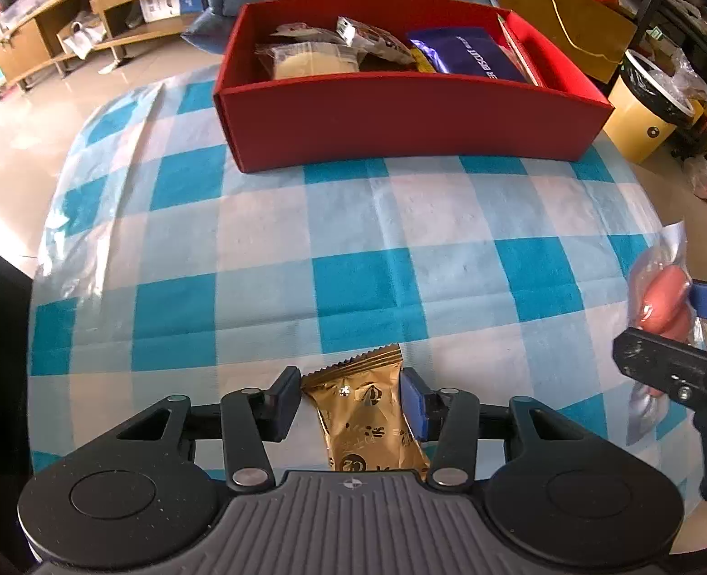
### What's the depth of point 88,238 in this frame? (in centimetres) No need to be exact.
Around 20 cm.

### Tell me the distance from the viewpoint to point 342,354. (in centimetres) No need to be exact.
Around 17 cm.

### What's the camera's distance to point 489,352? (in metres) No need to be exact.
Around 0.18 m.

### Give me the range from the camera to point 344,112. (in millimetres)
Around 184 mm.

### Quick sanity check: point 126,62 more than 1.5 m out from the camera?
No.

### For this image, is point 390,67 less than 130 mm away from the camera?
No.

